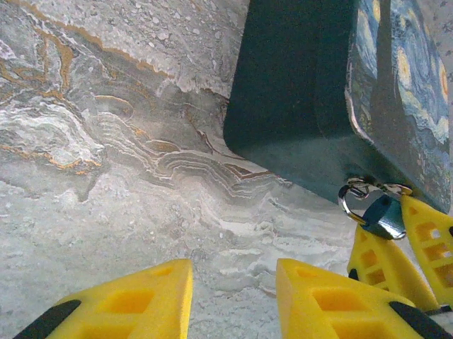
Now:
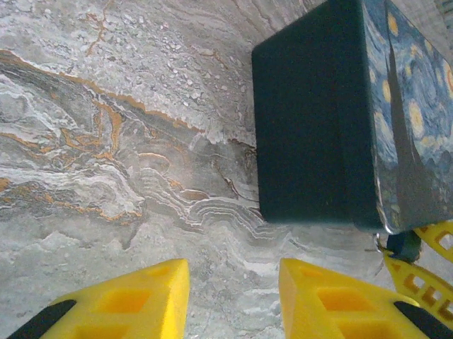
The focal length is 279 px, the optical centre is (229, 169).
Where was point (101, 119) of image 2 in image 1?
[47, 51]
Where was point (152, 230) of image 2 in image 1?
[114, 182]
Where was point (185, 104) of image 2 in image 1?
[151, 44]
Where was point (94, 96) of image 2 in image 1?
[36, 22]
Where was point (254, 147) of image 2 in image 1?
[230, 99]
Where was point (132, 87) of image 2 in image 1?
[85, 18]
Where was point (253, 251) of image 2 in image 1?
[229, 210]
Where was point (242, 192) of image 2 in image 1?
[217, 147]
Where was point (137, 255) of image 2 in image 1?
[97, 208]
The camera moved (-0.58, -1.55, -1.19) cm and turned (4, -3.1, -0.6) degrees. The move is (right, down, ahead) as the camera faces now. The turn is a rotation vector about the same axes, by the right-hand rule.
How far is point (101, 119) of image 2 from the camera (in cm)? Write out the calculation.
In image 1: (47, 51)
Lens distortion: small
Corrected for the turn = (47, 51) rotated by (-4, 3.1, 0.6) degrees = (73, 75)
Parallax in y = 75 - 119 = -44 px
Pixels from centre = 75 - 169 = -94 px
Depth = (focal length * move down - pixels from centre * move ahead) / parallax = (279 * (-1.55) - (-94) * (-1.19)) / (-44) = (-432.45 - 111.86) / (-44) = -544.31 / (-44) = 12.4 cm
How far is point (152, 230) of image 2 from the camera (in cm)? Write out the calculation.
In image 1: (114, 182)
Lens distortion: small
Corrected for the turn = (114, 182) rotated by (-4, 3.1, 0.6) degrees = (130, 200)
Parallax in y = 200 - 230 = -30 px
Pixels from centre = 200 - 169 = 31 px
Depth = (focal length * move down - pixels from centre * move ahead) / parallax = (279 * (-1.55) - 31 * (-1.19)) / (-30) = (-432.45 - (-36.89)) / (-30) = -395.56 / (-30) = 13.2 cm
